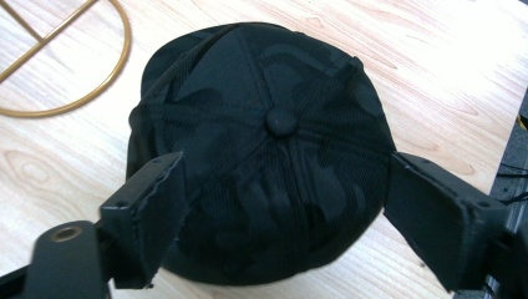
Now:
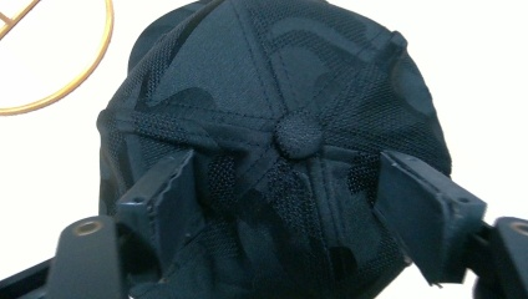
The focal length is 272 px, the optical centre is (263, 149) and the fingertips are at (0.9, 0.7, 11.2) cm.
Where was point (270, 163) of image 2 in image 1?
[261, 140]
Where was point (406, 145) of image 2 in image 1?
[358, 134]
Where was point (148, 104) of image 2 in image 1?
[174, 99]
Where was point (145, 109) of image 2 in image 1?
[171, 102]
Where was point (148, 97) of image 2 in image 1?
[174, 95]
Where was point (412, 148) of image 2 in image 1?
[363, 137]
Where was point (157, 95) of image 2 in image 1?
[181, 93]
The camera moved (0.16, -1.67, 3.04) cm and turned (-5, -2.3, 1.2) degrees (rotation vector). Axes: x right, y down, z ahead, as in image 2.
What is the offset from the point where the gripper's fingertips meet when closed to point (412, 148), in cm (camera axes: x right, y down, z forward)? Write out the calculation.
Match in image 1: (363, 137)
Lens distortion: small
Without the rotation = (363, 137) rotated by (5, 2.3, -1.2) degrees = (376, 110)
Disparity in y = 110 − 148 = -38 px
Pixels from centre = 110 − 149 = -39 px
Depth = (focal length × move down − pixels from centre × move ahead) / disparity = (272 × (-1.67) − (-39) × 3.04) / (-38) = (-454.24 − (-118.56)) / (-38) = -335.68 / (-38) = 8.8 cm
Right of the camera = (x − centre x) × depth / focal length = (412 − 263) × 8.8 / 272 = 4.8 cm
Down from the camera = (y − centre y) × depth / focal length = (148 − 149) × 8.8 / 272 = 0.0 cm
Offset = (right, down, depth) − fingertips = (4.8, 0.0, 8.8) − (0.9, 0.7, 11.2) = (3.9, -0.7, -2.4) cm
Would closing now pinch that exact spot? maybe
